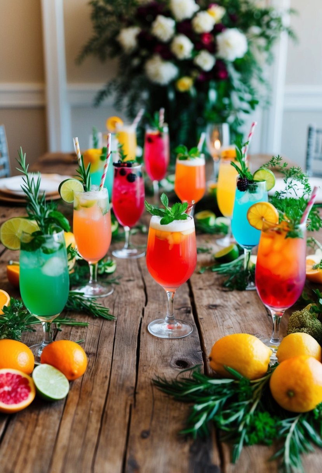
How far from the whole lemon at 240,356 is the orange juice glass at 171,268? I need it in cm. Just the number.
21.2
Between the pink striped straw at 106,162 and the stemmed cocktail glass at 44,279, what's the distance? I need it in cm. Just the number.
31.4
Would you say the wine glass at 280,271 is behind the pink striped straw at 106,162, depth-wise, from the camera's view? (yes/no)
No
